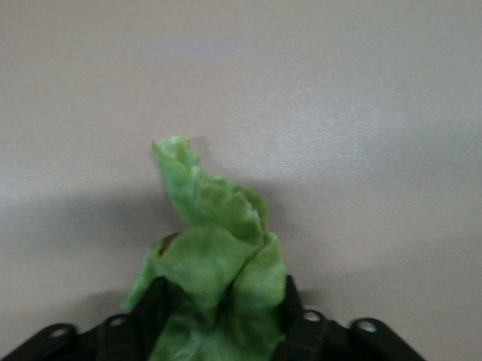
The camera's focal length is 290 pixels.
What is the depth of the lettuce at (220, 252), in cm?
13.4
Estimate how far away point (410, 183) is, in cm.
14.4
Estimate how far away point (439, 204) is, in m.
0.145
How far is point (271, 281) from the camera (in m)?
0.123
